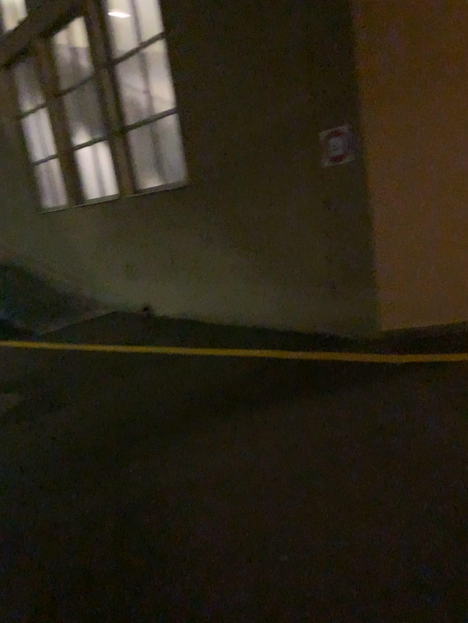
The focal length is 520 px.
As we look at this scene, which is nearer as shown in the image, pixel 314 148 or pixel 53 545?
pixel 53 545

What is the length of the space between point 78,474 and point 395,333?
2.89 meters

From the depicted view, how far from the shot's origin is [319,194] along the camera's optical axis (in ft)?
14.8

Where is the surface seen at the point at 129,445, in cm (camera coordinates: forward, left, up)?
(351, 71, -96)

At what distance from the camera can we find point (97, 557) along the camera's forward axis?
2396 millimetres

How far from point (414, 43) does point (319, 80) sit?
782 millimetres

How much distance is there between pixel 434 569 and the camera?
1979mm

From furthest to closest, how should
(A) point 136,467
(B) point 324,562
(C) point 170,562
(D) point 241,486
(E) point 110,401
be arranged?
(E) point 110,401
(A) point 136,467
(D) point 241,486
(C) point 170,562
(B) point 324,562

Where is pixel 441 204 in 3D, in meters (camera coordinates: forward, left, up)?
(4.38, -1.77, 0.85)

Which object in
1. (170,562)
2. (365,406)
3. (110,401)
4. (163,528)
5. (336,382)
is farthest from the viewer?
(110,401)

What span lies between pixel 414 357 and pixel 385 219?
1202 mm

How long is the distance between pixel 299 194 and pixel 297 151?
1.25ft

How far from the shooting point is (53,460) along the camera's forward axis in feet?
11.4

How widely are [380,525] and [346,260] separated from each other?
2.66m

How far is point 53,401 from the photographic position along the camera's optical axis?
4.66 m

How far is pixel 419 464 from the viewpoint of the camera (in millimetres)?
2713

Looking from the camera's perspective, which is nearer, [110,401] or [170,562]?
[170,562]

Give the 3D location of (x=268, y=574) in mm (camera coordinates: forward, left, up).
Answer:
(2102, -144, -1101)

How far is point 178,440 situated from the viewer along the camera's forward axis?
3459 millimetres

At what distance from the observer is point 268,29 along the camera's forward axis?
4.47 meters

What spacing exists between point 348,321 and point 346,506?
7.92ft

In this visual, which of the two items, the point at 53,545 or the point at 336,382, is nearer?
the point at 53,545

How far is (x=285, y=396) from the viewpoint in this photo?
12.7 ft
